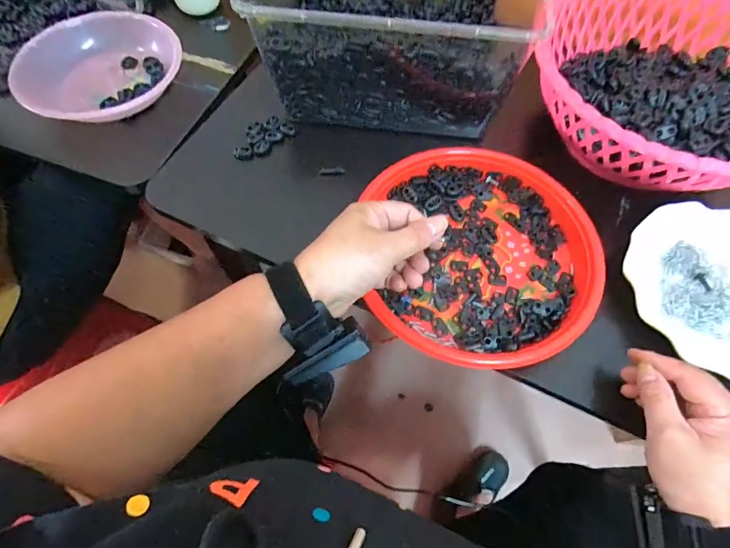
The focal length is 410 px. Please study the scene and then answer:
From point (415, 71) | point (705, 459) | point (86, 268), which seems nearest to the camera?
point (705, 459)

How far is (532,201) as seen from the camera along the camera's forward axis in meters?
0.444

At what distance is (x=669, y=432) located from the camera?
0.971 ft

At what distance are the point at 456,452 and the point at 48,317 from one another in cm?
88.5

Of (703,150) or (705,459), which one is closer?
(705,459)

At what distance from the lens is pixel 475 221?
434 millimetres

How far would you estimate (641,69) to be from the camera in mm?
461

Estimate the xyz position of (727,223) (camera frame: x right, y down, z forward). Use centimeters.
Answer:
(37.0, -5.1, 41.4)

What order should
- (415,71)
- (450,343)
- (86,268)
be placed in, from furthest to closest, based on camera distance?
(86,268), (415,71), (450,343)

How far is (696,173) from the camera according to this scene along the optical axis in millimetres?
370

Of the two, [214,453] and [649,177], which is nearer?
[214,453]

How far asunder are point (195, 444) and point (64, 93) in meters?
0.471

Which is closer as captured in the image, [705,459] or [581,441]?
[705,459]

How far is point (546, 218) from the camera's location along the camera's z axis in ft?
1.438

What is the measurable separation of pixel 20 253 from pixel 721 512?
2.497 ft

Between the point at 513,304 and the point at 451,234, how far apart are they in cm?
9.4

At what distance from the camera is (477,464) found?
3.159 feet

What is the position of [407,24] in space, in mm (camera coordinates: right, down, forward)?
(39, -228, 372)

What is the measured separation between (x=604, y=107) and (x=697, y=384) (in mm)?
283

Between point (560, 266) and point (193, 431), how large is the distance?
365 mm

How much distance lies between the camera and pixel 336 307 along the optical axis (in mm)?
301

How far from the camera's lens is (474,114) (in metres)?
0.458

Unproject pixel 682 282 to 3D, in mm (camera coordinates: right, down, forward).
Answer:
(314, 8, 401)
